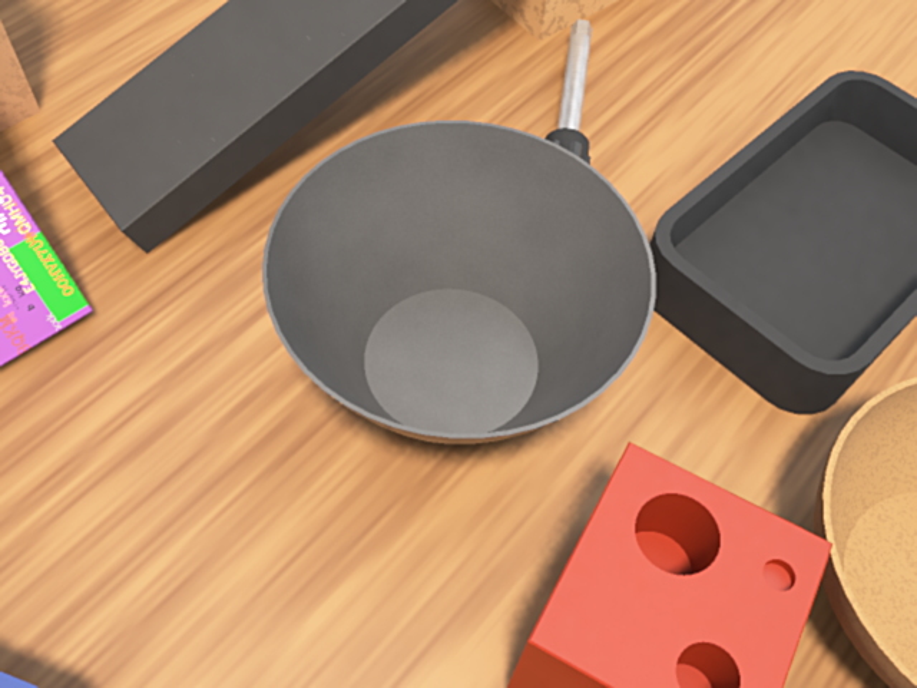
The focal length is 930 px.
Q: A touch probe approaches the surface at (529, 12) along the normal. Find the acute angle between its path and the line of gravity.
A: 90 deg
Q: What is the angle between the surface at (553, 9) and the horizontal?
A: 90 deg
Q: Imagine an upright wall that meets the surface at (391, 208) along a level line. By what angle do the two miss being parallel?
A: 26 deg
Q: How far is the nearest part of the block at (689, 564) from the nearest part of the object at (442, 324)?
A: 15 millimetres
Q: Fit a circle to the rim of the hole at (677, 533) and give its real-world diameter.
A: 22 millimetres
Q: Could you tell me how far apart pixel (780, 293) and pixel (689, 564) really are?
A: 127 millimetres
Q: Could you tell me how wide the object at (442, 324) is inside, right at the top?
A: 112 millimetres
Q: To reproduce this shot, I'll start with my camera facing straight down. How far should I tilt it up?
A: 32 deg
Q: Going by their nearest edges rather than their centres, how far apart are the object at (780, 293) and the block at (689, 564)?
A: 70 millimetres
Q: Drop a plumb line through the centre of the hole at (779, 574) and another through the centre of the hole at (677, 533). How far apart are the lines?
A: 26 millimetres
